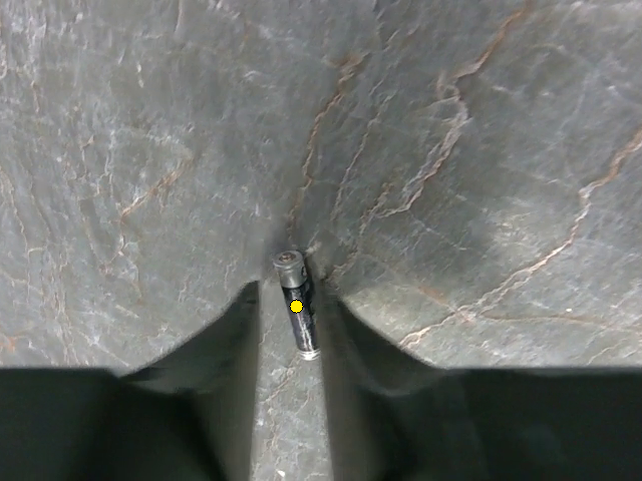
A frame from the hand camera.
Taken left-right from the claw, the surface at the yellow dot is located 2 millimetres to the right.
